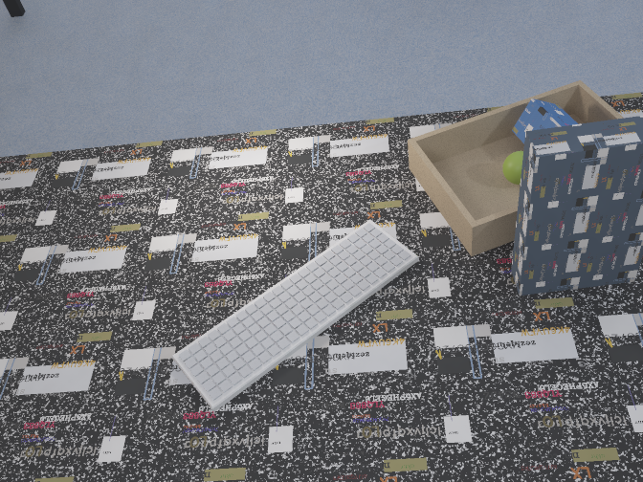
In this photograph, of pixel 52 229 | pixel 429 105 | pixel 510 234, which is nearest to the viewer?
pixel 510 234

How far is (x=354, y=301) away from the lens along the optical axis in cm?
114.3

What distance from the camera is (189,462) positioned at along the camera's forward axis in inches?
39.60

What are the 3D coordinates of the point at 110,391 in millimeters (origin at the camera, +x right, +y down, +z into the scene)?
(-341, 244, 1109)

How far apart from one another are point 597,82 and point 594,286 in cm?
182.5

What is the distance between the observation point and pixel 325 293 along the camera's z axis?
1.160 m

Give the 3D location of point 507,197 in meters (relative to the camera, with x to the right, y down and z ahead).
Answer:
(0.349, -0.082, 1.270)

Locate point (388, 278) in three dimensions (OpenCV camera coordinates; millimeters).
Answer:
(114, 65, 1168)

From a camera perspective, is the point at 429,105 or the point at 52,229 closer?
the point at 52,229

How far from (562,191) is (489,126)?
42.7 cm

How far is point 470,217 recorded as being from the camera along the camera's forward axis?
1152 mm

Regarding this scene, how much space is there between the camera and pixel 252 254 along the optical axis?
1267mm

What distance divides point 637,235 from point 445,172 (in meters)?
0.412

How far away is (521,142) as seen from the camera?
4.485 ft

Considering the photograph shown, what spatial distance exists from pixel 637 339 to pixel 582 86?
1.819 feet

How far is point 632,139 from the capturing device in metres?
0.896

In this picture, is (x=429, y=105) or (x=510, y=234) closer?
(x=510, y=234)

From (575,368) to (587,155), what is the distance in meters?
0.329

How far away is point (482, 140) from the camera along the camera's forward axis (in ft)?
4.476

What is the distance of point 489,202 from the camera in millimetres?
1268

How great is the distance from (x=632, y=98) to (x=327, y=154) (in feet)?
2.128

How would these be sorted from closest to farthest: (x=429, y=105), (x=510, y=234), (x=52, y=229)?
(x=510, y=234), (x=52, y=229), (x=429, y=105)
